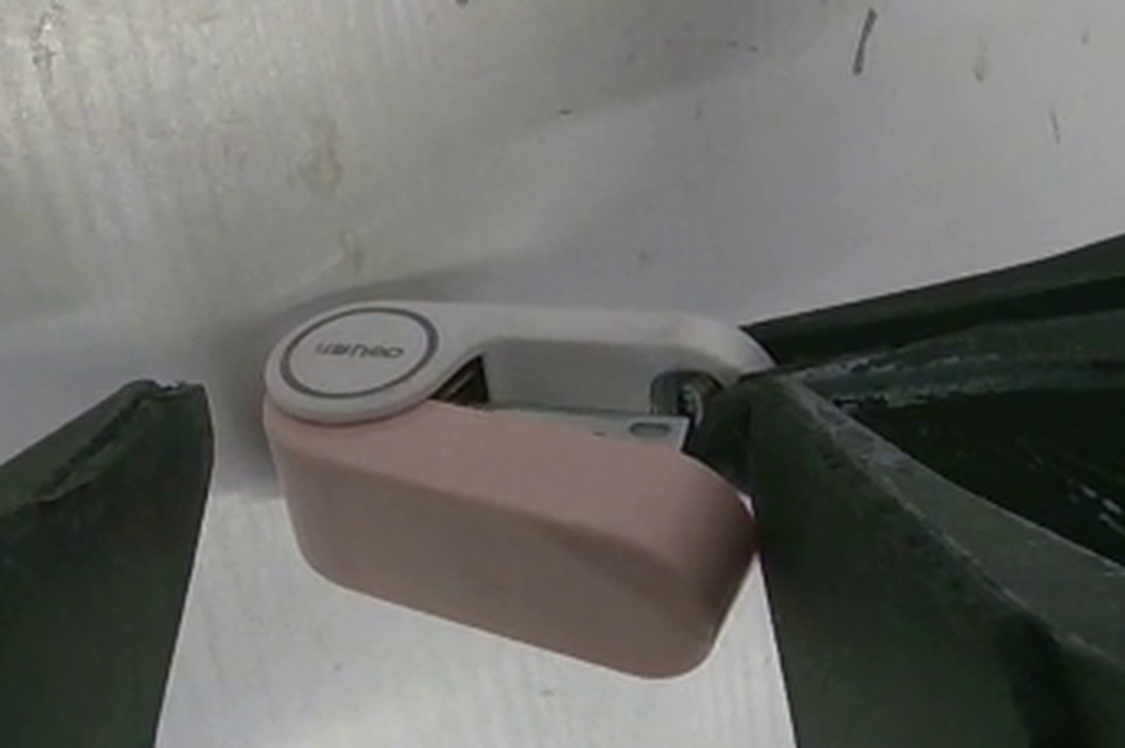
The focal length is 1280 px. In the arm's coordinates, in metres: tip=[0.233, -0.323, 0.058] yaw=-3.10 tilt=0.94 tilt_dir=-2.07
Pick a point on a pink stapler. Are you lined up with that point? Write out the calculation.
Pink stapler: at (486, 466)
Spot straight below the gripper: (426, 389)
Offset right in the picture ≈ 0.000 m
Offset up in the picture ≈ -0.006 m
Picture right, in the arm's axes = (cos(yaw), sin(yaw)) = (cos(-3.10), sin(-3.10)) = (-0.999, -0.042)
Picture up, in the arm's axes = (-sin(yaw), cos(yaw)) = (0.042, -0.999)
Move = offset right * picture right + offset up * picture up = 0.000 * (-0.999, -0.042) + (-0.006) * (0.042, -0.999) = (0.000, 0.006) m
New position = tip + move = (0.233, -0.323) + (0.000, 0.006) = (0.233, -0.317) m
Length of the move = sqrt(0.000^2 + 0.006^2) = 0.006 m
Lined up (within 0.02 m)? 0.006 < 0.02, so yes
